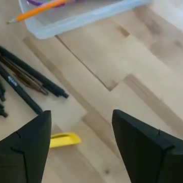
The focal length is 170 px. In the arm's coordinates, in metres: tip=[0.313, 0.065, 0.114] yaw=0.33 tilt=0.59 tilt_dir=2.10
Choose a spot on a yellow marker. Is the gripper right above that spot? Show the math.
Yellow marker: at (63, 139)
Where the gripper would land: (89, 124)
Error right in the image ≈ -0.036 m
Error up in the image ≈ -0.021 m
Image right, in the arm's axes = (cos(yaw), sin(yaw)) = (cos(0.33), sin(0.33)) = (0.946, 0.324)
Image up, in the arm's axes = (-sin(yaw), cos(yaw)) = (-0.324, 0.946)
Move = error right · image right + error up · image up = -0.036 · (0.946, 0.324) + (-0.021) · (-0.324, 0.946) = (-0.027, -0.032) m
New position = tip + move = (0.313, 0.065) + (-0.027, -0.032) = (0.286, 0.033) m
Distance to move = √((-0.027)² + (-0.032)²) = 0.042 m
Lined up (within 0.02 m)? 0.042 ≥ 0.02, so no
